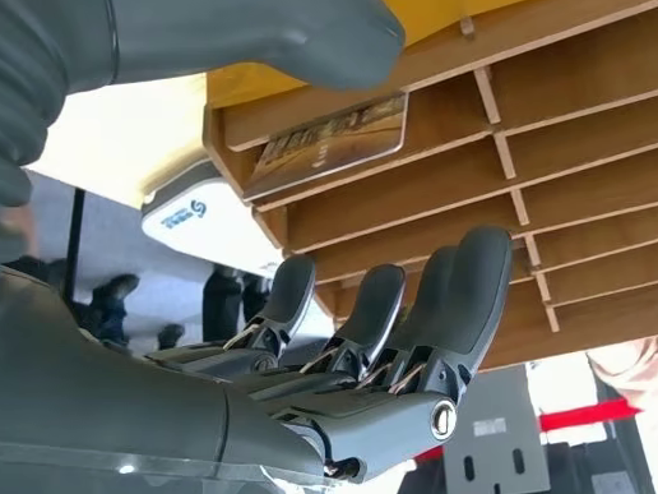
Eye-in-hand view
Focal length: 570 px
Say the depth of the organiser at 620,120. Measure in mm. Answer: Around 241mm.
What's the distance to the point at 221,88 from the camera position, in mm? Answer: Around 257mm.
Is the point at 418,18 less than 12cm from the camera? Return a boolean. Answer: False
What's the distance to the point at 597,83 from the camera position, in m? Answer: Around 0.224m.
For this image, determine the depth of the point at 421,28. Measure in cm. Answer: Around 22.8cm.
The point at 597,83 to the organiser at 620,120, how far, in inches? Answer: Around 1.1in.
